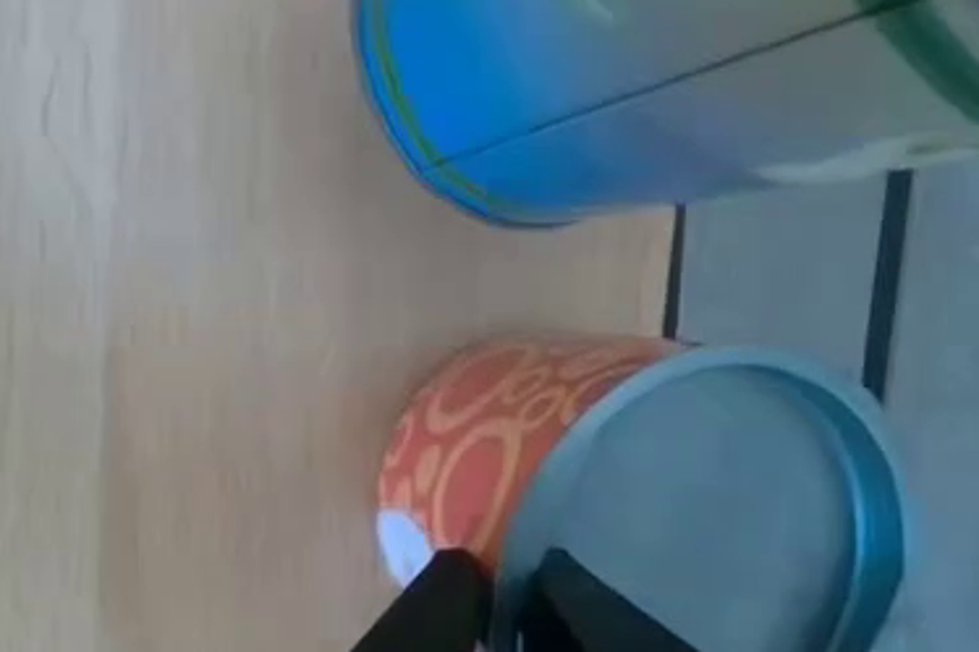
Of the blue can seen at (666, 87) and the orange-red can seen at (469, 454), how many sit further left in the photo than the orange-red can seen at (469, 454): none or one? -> none
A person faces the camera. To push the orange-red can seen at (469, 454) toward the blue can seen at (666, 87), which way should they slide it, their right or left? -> left
